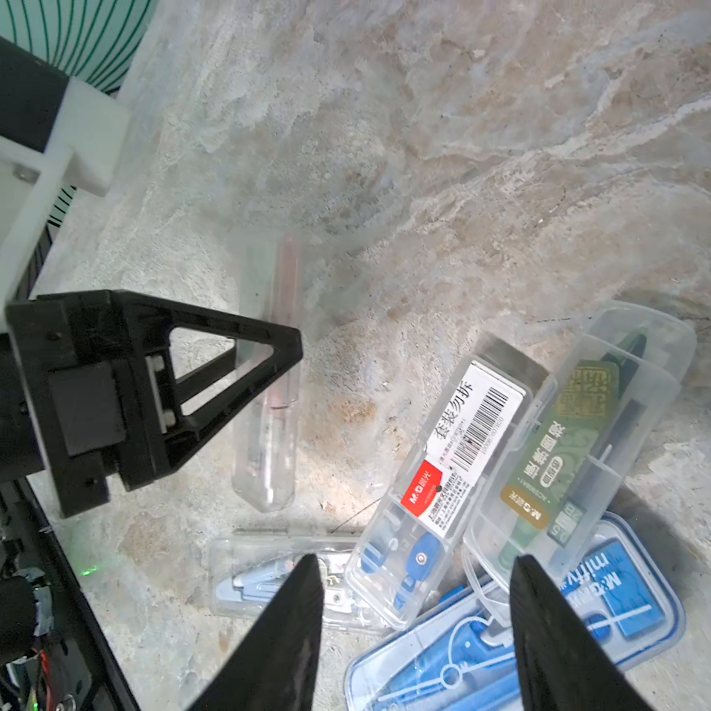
Left or right: which way must the jaws travel to line up with the barcode label at pixel (471, 425)?
A. right
B. left
A.
How far should the end effector advance along its axis to be level with the barcode label at pixel (471, 425)?
A. 9.9 centimeters
B. 5.0 centimeters
A.
Horizontal and vertical move so the jaws point at the blue case at pixel (444, 665)?
A. right 1.6 centimeters / down 11.5 centimeters
B. right 1.6 centimeters / up 11.5 centimeters
A.
Tell me the along-axis distance from the gripper's tips to the blue case at pixel (444, 665).
A. 2.1 centimeters
B. 8.4 centimeters
C. 4.2 centimeters
C.
